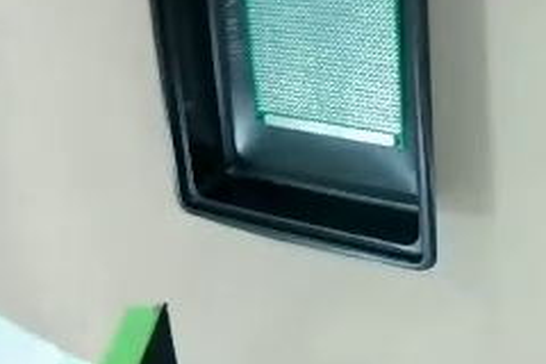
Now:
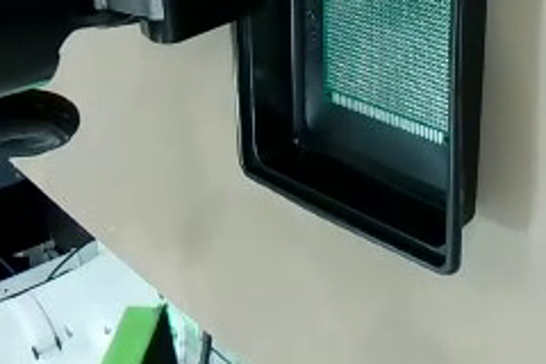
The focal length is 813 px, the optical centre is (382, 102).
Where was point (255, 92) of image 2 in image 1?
[187, 124]
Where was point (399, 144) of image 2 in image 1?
[344, 154]
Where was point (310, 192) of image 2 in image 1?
[260, 216]
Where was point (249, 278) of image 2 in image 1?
[183, 323]
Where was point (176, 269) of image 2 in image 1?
[97, 329]
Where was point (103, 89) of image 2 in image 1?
out of view
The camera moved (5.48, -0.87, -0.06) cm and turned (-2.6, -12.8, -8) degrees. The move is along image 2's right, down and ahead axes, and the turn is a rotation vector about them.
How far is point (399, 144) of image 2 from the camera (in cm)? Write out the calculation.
In image 1: (344, 154)
Lens distortion: small
With the camera's turn undone = (344, 154) rotated by (2.6, 12.8, 8) degrees = (522, 124)
Disparity in x = 522 − 399 = 123 px
Pixels from centre = 522 − 382 = 140 px
Depth = (focal length × move right − pixels from centre × move ahead) ÷ disparity = (813 × 5.48 − 140 × (-0.06)) ÷ 123 = (4455.24 − (-8.4)) ÷ 123 = 4463.64 ÷ 123 = 36.3 cm
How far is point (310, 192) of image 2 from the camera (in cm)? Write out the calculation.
In image 1: (260, 216)
Lens distortion: small
With the camera's turn undone = (260, 216) rotated by (2.6, 12.8, 8) degrees = (430, 172)
Disparity in x = 430 − 310 = 120 px
Pixels from centre = 430 − 382 = 48 px
Depth = (focal length × move right − pixels from centre × move ahead) ÷ disparity = (813 × 5.48 − 48 × (-0.06)) ÷ 120 = (4455.24 − (-2.88)) ÷ 120 = 4458.12 ÷ 120 = 37.2 cm
